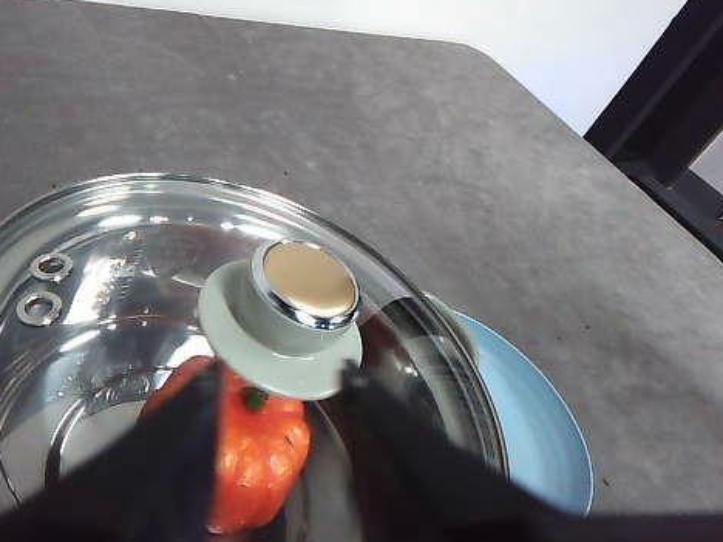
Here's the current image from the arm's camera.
**how far left or right do the fingers have to go to be in line with the pumpkin at 246,450**
1.6 cm to the left or so.

**Estimate how far from the lens the pumpkin at 246,450 is.**
30.8 cm, roughly.

**Would you say the end effector should go up or down, in its camera view, to point directly at the pumpkin at 246,450?**
Down, in its own frame.

